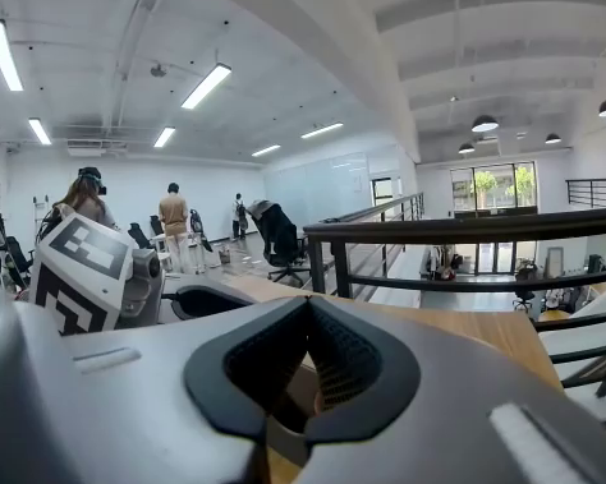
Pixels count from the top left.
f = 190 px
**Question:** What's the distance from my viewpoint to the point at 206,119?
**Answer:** 4.07 meters

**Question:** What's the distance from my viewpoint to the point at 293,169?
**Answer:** 5.50 meters

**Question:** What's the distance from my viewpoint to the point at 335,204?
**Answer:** 5.29 meters

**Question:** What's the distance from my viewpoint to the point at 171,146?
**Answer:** 4.41 meters

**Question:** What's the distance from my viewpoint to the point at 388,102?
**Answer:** 1.86 meters

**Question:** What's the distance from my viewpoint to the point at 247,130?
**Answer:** 5.20 meters

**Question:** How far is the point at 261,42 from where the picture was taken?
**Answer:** 1.90 meters

